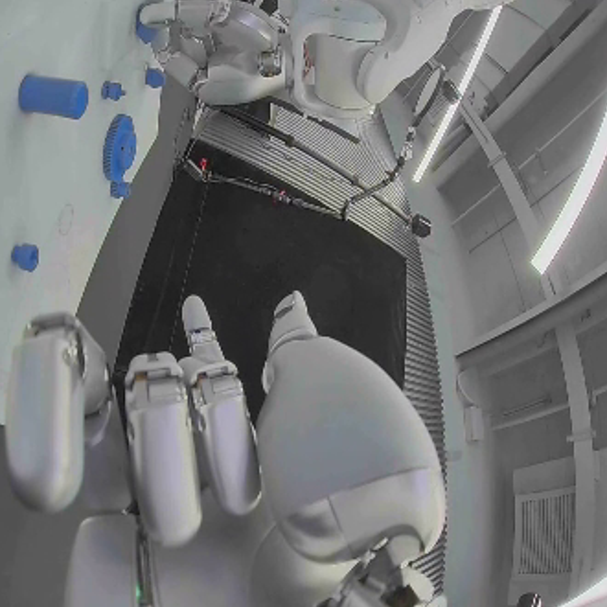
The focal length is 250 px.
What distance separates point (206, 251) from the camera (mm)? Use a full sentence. The depth of point (206, 251) is 886 millimeters.
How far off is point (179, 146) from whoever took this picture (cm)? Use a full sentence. Looking through the camera, point (179, 146) is about 56.1 centimeters away.
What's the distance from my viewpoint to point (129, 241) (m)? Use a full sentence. Along the camera's viewing axis, point (129, 241) is 0.365 meters out.
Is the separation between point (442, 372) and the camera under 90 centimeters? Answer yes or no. No.
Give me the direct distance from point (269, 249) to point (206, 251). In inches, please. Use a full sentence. The estimated distance from point (206, 251) to point (269, 249) is 10.3 inches.
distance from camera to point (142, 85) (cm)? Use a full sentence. From the lens, point (142, 85) is about 21.6 centimeters away.
